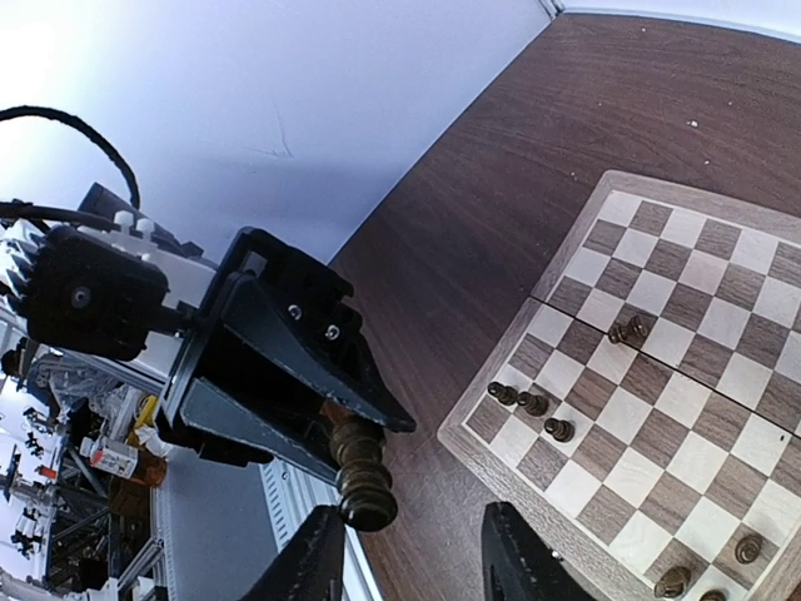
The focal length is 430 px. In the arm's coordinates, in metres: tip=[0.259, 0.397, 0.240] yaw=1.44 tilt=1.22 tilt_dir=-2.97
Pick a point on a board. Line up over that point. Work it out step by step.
Board: at (680, 463)
Where the gripper would land: (621, 541)
Offset right in the picture ≈ 0.048 m
Offset up in the picture ≈ 0.037 m
Picture right, in the arm's axes = (cos(yaw), sin(yaw)) = (cos(1.44), sin(1.44)) = (0.130, 0.991)
Picture up, in the arm's axes = (-sin(yaw), cos(yaw)) = (-0.991, 0.130)
Move = offset right · picture right + offset up · picture up = 0.048 · (0.130, 0.991) + 0.037 · (-0.991, 0.130) = (-0.030, 0.052) m
Target = tip + move = (0.259, 0.397) + (-0.030, 0.052) = (0.229, 0.449) m
Distance to move = √((-0.030)² + 0.052²) = 0.060 m
Already lined up (within 0.02 m)? 0.060 ≥ 0.02, so no
